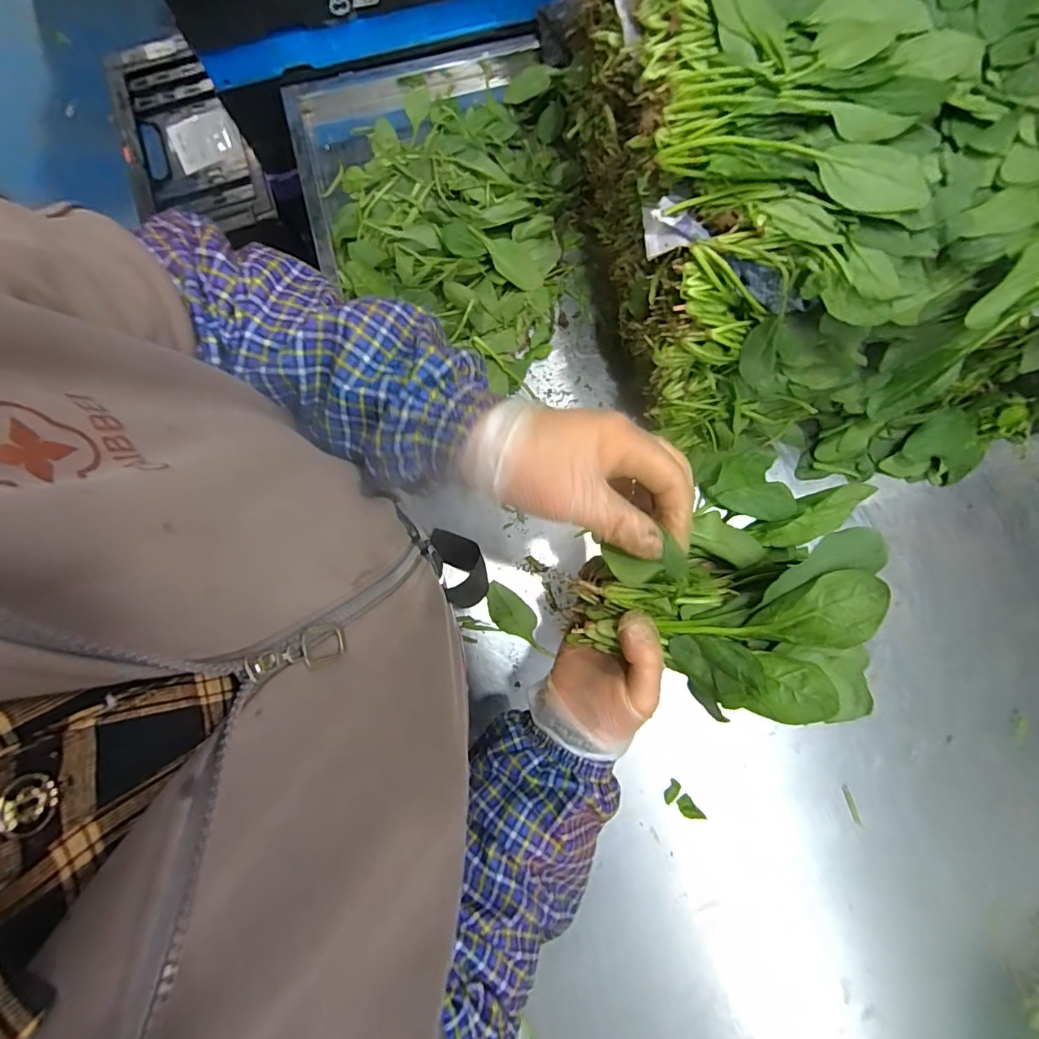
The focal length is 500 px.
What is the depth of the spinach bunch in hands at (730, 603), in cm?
30.0
